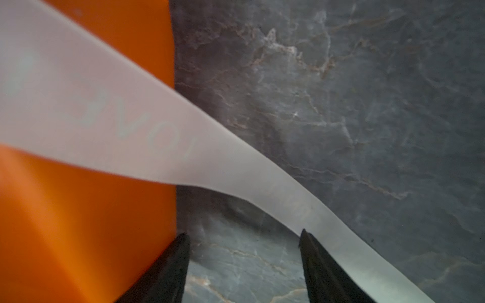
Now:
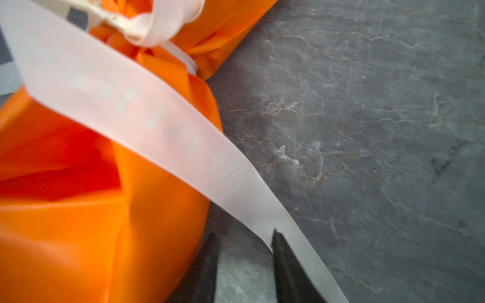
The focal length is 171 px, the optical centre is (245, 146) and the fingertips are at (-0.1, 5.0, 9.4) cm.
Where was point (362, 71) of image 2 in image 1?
out of view
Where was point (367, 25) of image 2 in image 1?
out of view
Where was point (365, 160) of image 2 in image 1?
[395, 26]
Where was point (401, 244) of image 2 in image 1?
[439, 138]
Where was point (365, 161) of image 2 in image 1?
[395, 28]
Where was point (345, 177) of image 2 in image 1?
[364, 58]
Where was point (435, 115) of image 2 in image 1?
out of view
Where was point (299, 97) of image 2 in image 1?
out of view
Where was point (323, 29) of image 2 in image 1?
out of view
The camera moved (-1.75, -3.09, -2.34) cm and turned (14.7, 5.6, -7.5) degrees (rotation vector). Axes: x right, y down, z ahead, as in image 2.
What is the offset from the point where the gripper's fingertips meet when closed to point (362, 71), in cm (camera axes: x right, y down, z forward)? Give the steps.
In image 1: out of view, so can't triangulate
Depth by eye ≈ 12.5 cm
Right of the camera ≈ 8.6 cm
Down from the camera ≈ -5.1 cm
Offset = (right, down, depth) - fingertips = (8.6, -5.1, 12.5) - (-0.1, 5.0, 9.4) = (8.7, -10.1, 3.1) cm
If I closed now, would that point be between the fingertips? no
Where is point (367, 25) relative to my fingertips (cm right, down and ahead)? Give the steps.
In image 1: out of view, so can't triangulate
Depth by eye ≈ 12.6 cm
Right of the camera ≈ 9.0 cm
Down from the camera ≈ -8.3 cm
Offset = (right, down, depth) - fingertips = (9.0, -8.3, 12.6) - (-0.1, 5.0, 9.4) = (9.1, -13.3, 3.2) cm
If I closed now, would that point be between the fingertips? no
